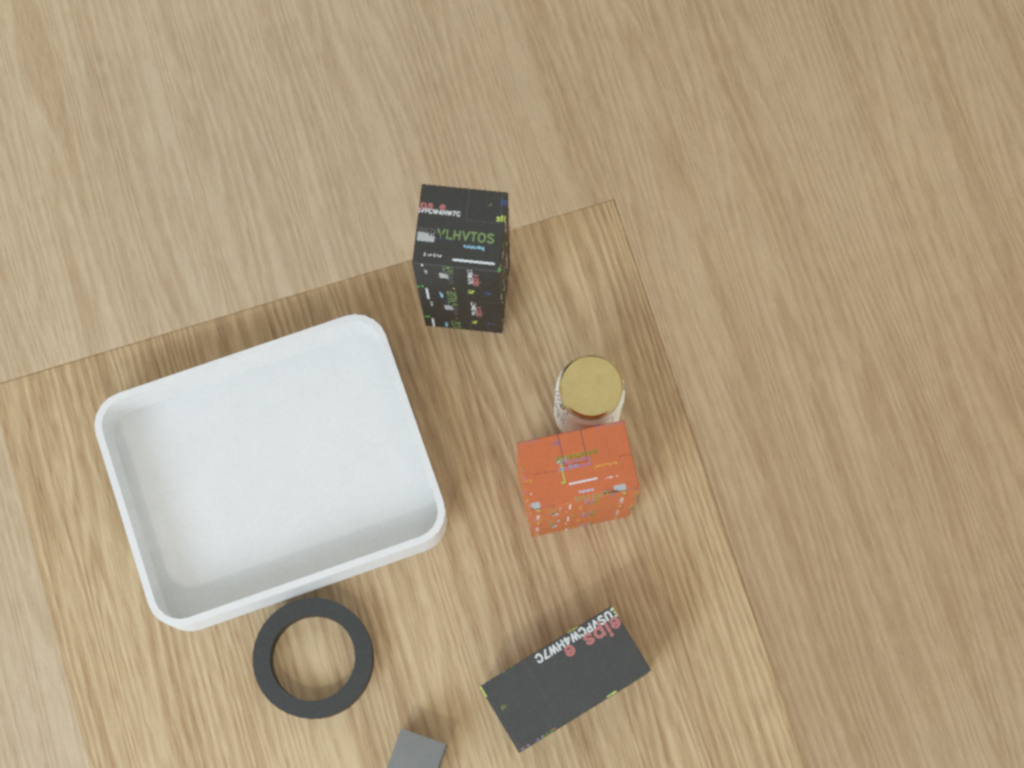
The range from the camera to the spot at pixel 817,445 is 2.46m.
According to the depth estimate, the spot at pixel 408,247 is 2.53m from the camera.
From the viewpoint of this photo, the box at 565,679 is 1.56m away.
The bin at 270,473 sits 1.68m from the camera.
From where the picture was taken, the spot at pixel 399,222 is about 2.53m away.
